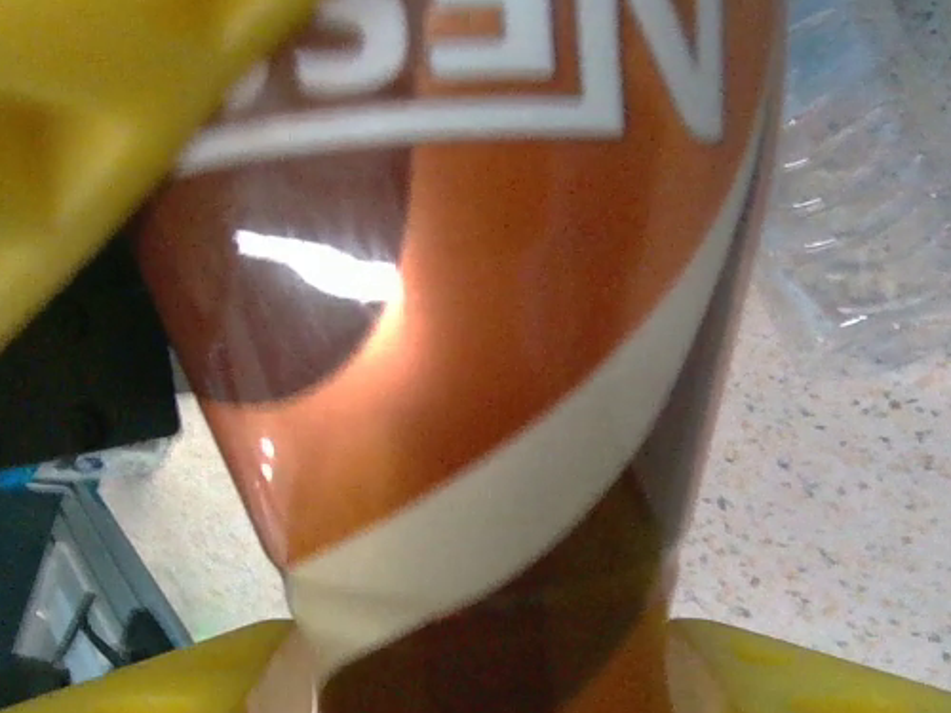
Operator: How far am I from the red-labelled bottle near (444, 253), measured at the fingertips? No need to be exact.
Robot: 6 cm
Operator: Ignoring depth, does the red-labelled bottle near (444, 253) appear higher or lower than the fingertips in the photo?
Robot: higher
